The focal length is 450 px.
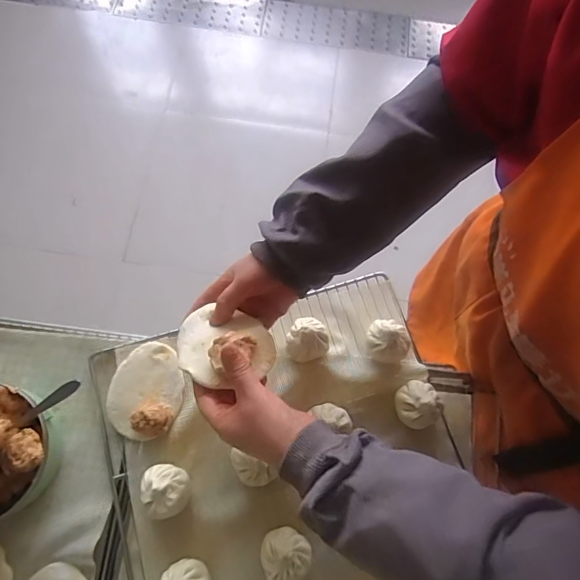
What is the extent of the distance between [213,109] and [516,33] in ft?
5.049

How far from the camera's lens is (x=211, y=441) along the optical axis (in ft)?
1.723

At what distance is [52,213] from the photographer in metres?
1.550

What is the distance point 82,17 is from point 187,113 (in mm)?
615

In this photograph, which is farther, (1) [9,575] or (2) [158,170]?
(2) [158,170]

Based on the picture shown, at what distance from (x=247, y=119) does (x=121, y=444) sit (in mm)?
1461

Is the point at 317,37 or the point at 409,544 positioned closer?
the point at 409,544

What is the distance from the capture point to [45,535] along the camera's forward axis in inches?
19.59

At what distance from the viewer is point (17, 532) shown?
0.498m

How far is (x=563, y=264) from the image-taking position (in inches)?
10.47

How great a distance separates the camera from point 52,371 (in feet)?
1.817

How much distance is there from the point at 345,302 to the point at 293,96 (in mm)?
1397

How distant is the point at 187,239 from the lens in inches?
66.55

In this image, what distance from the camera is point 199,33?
67.50 inches

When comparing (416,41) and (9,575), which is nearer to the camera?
(9,575)

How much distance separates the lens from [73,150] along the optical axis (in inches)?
62.72

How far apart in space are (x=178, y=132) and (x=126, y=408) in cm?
137.7

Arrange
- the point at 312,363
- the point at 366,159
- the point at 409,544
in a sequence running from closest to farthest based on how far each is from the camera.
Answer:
the point at 409,544, the point at 366,159, the point at 312,363

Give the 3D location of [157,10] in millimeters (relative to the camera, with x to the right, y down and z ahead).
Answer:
(-535, -1131, 1809)

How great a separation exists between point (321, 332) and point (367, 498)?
0.782 feet

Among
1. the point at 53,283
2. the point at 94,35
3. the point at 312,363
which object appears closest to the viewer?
the point at 312,363

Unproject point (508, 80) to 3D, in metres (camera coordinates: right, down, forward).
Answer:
(0.163, -0.156, 0.333)

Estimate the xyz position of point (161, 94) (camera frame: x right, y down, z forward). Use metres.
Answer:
(-0.477, -0.728, 1.660)
